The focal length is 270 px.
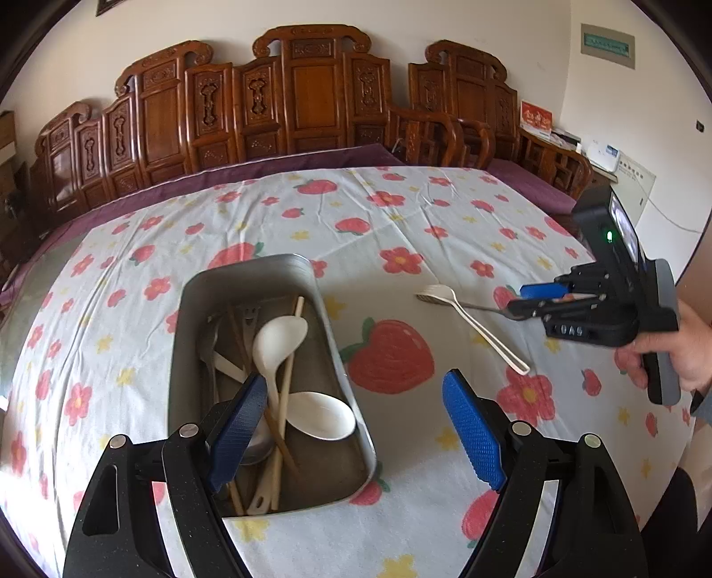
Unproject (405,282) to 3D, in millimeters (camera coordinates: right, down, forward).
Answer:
(56, -22, 304)

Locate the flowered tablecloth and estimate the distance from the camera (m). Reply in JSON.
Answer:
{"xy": [400, 213], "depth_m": 0.419}

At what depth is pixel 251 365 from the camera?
0.21 meters

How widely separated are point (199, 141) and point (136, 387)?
113.9 cm

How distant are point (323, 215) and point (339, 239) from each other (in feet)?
0.24

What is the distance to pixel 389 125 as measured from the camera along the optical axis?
3.384 ft

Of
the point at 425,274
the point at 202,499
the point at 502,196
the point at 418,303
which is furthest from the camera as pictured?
the point at 502,196

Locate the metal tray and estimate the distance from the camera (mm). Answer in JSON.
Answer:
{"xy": [276, 267], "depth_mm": 250}

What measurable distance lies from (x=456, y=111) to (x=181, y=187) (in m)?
1.30

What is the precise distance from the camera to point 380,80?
3.051 ft

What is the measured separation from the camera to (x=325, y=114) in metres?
0.98

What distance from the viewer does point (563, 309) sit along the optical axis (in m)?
0.18

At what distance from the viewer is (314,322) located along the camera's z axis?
25.8 cm

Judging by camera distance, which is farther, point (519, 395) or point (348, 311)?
point (348, 311)

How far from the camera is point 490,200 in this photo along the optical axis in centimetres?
49.6

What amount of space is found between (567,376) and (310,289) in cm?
28.1

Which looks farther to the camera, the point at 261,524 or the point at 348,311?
the point at 348,311

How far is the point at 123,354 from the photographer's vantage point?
21.5 centimetres

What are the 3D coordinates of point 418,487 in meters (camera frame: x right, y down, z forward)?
(0.044, 0.130, 0.157)
